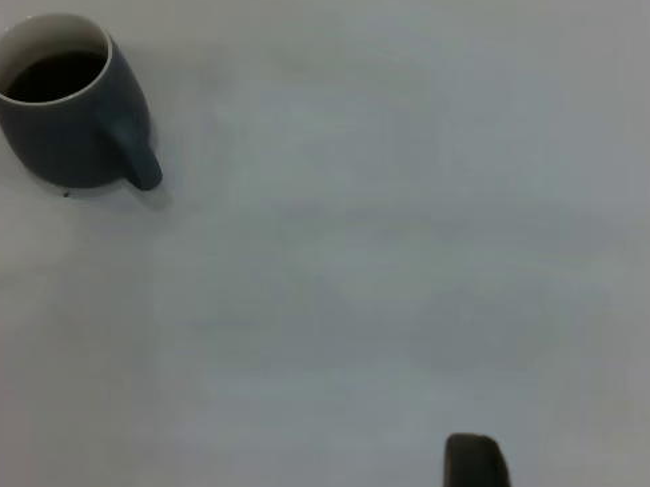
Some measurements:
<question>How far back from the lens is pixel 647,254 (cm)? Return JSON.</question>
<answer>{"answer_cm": 53.4}</answer>
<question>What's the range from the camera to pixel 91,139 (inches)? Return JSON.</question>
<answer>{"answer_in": 20.7}</answer>
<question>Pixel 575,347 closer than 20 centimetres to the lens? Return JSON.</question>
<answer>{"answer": false}</answer>
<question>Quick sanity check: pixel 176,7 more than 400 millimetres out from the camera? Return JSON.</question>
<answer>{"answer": true}</answer>
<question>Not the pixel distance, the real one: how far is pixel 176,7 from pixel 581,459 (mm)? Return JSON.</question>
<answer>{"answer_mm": 450}</answer>
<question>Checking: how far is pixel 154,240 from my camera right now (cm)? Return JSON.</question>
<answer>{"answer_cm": 54.2}</answer>
